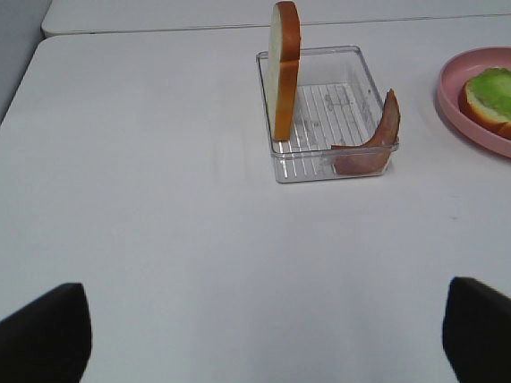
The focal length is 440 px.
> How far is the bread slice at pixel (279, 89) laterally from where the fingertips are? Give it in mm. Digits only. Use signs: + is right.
19
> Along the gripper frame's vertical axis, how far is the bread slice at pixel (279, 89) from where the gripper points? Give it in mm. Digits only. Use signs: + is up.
11
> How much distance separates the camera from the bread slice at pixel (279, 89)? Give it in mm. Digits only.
472
